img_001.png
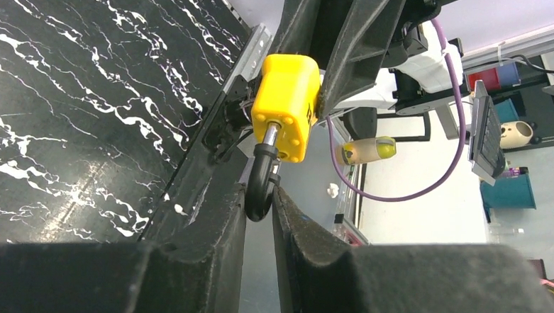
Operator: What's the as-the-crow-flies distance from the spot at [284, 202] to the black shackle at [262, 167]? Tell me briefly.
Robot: ~2.0 centimetres
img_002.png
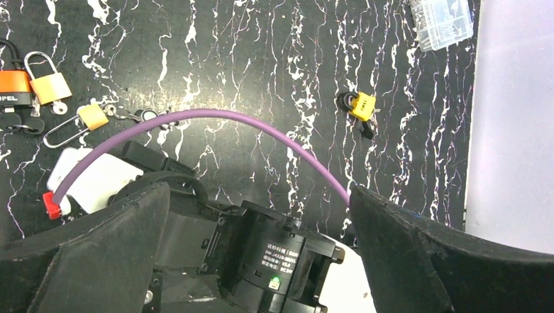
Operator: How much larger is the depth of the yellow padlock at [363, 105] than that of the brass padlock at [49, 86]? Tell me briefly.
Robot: Just about 22.5 centimetres.
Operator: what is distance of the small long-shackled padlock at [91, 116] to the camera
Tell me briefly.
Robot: Looks like 38.7 centimetres.
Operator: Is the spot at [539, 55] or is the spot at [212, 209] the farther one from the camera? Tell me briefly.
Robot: the spot at [539, 55]
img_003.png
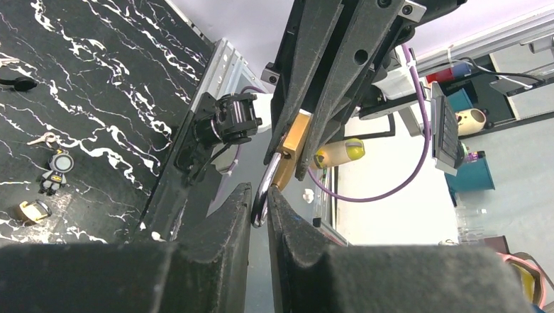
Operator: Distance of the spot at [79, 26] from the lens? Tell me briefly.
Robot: 46.8 centimetres.
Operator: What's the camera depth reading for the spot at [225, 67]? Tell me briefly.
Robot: Depth: 75.1 centimetres.
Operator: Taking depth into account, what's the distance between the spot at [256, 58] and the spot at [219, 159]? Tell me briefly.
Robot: Approximately 31.8 centimetres.
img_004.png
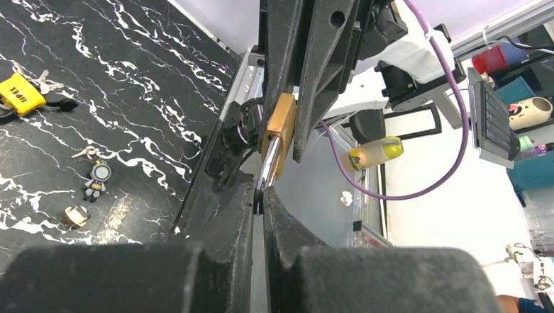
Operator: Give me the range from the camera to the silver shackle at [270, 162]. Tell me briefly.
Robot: That's 15.2 centimetres.
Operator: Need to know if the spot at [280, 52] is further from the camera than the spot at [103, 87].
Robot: no
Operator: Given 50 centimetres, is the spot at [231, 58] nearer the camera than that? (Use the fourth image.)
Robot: no
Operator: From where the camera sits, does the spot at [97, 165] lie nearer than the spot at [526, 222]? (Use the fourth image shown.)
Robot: yes
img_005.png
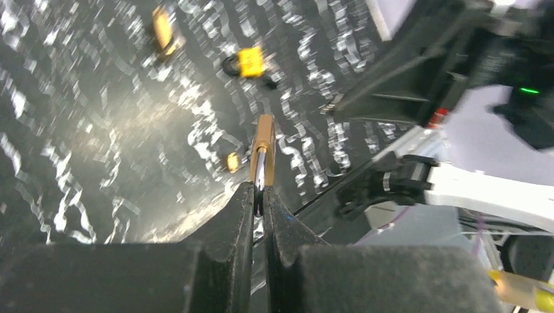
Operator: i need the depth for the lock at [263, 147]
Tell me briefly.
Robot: Looks like 14.9 centimetres.
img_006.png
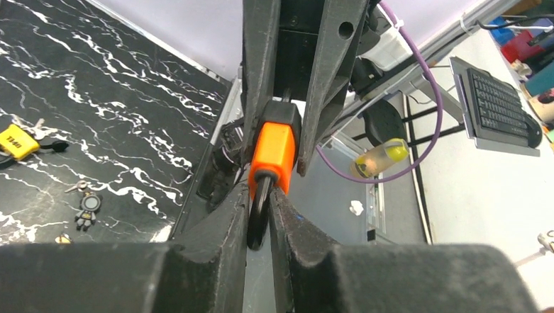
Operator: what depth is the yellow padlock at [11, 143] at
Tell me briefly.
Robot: About 43.9 centimetres.
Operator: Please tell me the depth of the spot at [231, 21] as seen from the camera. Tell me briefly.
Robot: 71.4 centimetres, roughly.
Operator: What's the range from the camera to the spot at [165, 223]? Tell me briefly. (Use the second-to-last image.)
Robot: Somewhere near 45.8 centimetres.
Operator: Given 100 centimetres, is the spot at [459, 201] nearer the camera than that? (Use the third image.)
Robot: no
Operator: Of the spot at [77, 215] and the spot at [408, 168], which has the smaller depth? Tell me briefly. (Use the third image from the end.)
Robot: The spot at [77, 215], it seems.
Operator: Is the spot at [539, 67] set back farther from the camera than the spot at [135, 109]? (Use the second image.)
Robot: yes
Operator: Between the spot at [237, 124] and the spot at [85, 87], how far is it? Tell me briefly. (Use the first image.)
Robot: Looks like 26.9 centimetres.
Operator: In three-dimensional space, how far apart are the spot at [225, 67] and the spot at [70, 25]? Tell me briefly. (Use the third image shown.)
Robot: I'd say 35.4 centimetres.
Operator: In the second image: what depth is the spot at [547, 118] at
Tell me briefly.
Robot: Depth: 70.4 centimetres.
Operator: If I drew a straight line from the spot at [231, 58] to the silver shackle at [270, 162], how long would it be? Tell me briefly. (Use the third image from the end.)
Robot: Looks like 66.1 centimetres.
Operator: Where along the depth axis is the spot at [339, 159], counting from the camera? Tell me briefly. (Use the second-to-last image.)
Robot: The spot at [339, 159] sits about 64.2 centimetres away.
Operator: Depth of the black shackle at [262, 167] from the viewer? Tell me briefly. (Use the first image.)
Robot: 12.8 centimetres or so.
